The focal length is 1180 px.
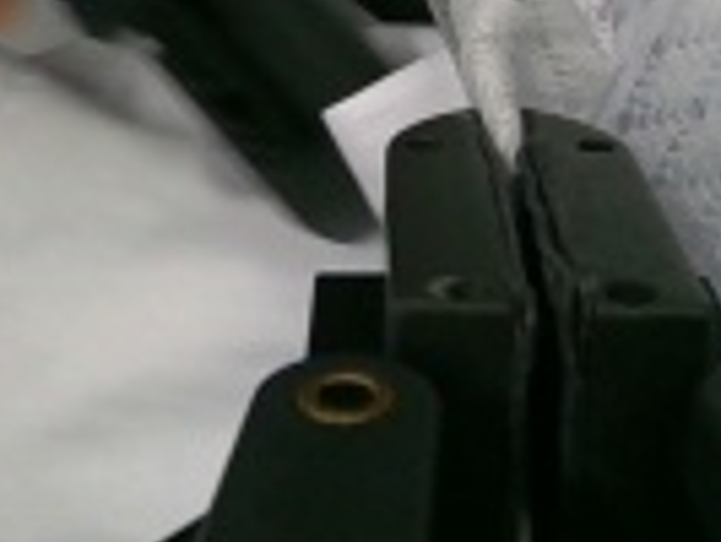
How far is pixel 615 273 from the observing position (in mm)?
79

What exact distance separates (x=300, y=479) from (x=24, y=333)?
0.160 meters

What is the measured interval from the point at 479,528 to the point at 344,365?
0.049ft

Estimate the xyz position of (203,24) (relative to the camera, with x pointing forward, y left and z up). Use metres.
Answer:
(0.155, 0.021, 0.033)

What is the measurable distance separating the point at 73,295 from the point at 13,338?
0.042ft

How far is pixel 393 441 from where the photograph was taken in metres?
0.067

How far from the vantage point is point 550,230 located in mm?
86

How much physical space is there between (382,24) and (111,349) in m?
0.077

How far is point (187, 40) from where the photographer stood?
156 millimetres

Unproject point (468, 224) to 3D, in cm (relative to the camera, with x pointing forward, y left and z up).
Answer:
(8.6, -0.8, 0.4)

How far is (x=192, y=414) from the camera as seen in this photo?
0.207m

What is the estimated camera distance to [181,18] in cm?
15.2

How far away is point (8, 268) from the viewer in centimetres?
21.8

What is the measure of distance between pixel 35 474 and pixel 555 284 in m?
0.149

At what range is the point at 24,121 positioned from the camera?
8.87 inches

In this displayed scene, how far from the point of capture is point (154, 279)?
0.703 feet

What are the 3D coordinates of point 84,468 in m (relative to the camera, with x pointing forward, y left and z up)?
(0.208, 0.047, -0.033)
